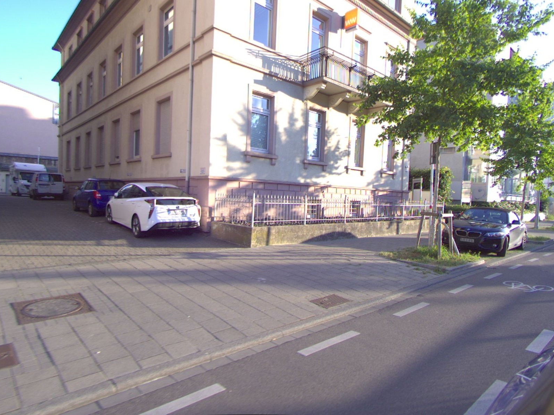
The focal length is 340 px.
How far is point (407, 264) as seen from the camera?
8.16 m

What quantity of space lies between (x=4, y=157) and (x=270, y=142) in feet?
153

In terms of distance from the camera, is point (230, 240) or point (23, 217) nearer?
point (230, 240)

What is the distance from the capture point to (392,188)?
58.6 feet

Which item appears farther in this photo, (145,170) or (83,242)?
(145,170)

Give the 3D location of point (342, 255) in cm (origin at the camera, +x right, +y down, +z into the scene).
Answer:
(156, 112, 845)

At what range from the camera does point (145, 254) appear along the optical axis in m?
7.15

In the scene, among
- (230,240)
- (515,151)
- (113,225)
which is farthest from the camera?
(515,151)

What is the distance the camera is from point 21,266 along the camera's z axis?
5.60 m

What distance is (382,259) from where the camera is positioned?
8379 mm

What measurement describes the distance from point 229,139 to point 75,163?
57.4 feet

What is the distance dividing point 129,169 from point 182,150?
5087 millimetres

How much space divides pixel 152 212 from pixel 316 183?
6979mm

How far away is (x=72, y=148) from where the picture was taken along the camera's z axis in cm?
2362

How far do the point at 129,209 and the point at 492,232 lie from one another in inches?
428

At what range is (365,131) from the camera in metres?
16.1

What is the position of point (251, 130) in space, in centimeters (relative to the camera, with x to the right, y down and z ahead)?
(-89, -254, 1174)

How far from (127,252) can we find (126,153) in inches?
386

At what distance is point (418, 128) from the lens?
349 inches

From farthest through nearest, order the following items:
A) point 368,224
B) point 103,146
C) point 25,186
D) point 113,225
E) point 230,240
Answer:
point 25,186 → point 103,146 → point 368,224 → point 113,225 → point 230,240

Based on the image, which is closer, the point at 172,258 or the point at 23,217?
the point at 172,258

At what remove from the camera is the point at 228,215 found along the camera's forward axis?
35.5 ft

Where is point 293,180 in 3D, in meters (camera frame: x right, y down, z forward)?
(0.59, -0.96, 12.86)
